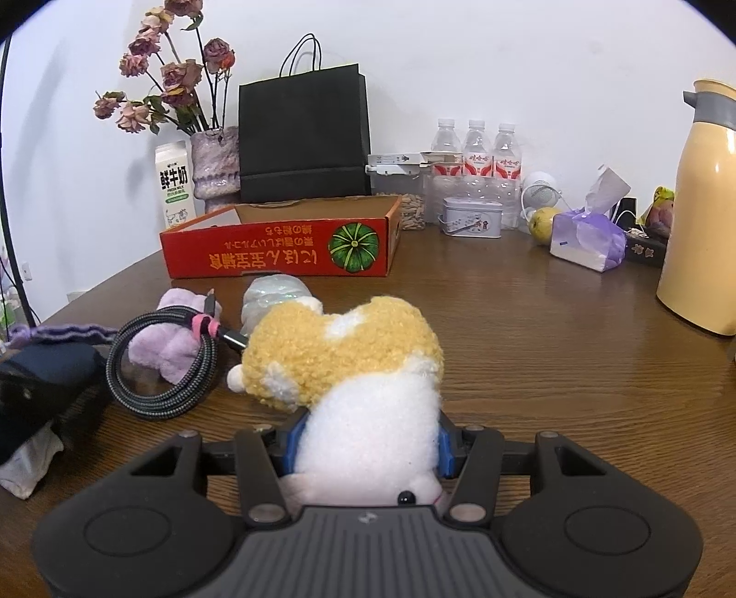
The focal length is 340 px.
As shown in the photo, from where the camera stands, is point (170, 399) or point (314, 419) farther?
point (170, 399)

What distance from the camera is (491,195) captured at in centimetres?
60.7

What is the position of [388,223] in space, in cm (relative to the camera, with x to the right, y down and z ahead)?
(2.1, -11.8, 36.2)

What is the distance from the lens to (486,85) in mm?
537

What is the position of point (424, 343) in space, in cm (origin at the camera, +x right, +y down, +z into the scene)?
(2.1, 0.5, 12.8)

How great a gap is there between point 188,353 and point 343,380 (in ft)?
0.488

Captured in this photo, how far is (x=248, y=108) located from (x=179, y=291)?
486 mm

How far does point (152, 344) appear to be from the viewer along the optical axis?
0.679 ft

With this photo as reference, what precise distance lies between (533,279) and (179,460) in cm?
41.2

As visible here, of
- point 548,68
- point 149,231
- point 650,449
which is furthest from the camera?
point 149,231

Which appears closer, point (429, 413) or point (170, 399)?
point (429, 413)

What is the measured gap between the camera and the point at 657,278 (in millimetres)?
404

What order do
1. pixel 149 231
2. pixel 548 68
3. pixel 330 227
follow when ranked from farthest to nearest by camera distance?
pixel 149 231 → pixel 548 68 → pixel 330 227

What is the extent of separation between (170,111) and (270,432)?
79.3 centimetres

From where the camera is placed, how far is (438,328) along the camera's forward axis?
11.31 inches

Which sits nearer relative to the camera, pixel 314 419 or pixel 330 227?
pixel 314 419

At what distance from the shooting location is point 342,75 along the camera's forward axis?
18.70 inches

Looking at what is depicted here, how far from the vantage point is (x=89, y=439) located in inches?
6.47

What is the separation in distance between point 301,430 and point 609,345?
27.4 cm

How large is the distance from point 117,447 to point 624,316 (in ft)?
1.524

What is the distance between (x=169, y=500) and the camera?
0.053 meters

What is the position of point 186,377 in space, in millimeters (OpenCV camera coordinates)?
(-120, 30, 201)

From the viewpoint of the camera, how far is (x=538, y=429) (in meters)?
0.176
